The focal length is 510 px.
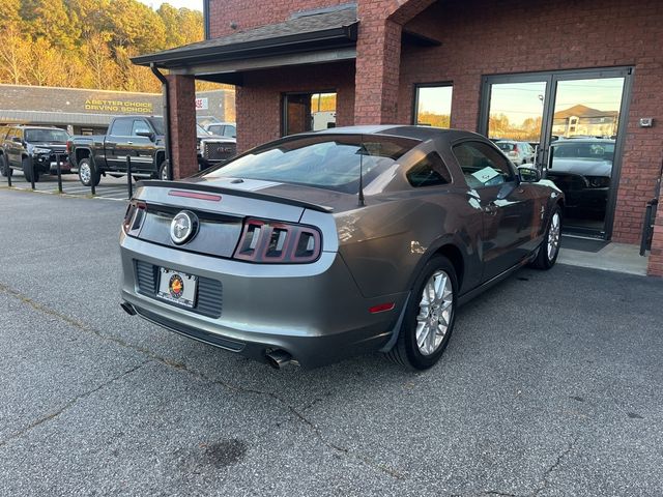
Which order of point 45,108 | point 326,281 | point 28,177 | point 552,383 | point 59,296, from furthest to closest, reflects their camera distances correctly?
1. point 45,108
2. point 28,177
3. point 59,296
4. point 552,383
5. point 326,281

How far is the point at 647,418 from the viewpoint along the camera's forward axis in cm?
277

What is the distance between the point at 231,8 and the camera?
12258 mm

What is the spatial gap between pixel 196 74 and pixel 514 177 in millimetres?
8261

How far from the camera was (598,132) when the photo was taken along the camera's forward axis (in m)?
7.91

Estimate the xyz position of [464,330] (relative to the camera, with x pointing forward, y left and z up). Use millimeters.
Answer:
(4012, -1051, -650)

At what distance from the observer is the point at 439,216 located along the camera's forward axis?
326cm

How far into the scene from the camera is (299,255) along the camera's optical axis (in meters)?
2.49

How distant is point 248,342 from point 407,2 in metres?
5.97

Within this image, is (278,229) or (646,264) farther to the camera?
(646,264)

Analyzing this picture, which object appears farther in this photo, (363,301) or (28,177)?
(28,177)

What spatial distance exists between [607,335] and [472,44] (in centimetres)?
636

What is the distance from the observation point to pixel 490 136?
29.3 ft

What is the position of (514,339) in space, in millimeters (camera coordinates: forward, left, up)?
(3861, -1390, -689)

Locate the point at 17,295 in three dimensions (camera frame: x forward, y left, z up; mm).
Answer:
(4812, 2979, -447)

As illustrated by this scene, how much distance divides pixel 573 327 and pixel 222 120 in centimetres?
3695

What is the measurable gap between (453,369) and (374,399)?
68 cm

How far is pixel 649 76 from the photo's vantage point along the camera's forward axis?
7234 mm

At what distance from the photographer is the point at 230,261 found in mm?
2588

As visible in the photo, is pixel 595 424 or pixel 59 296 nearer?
pixel 595 424

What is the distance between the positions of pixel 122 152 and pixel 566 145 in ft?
38.4

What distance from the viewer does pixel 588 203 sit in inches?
322

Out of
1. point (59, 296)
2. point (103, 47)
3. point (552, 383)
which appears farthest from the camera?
point (103, 47)
